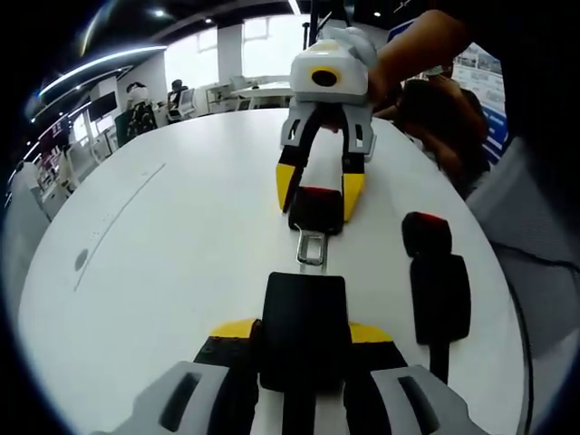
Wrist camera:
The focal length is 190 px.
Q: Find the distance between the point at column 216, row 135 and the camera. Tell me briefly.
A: The depth is 15.9 inches.
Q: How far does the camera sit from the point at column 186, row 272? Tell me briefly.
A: Its depth is about 5.9 inches.
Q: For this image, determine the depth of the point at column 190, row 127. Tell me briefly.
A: The point at column 190, row 127 sits about 20.0 inches away.
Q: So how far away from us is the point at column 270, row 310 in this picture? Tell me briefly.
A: I'd estimate 4.0 inches.
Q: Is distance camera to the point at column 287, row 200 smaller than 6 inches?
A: no
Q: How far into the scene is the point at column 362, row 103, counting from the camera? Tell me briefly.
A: That's 6.4 inches.
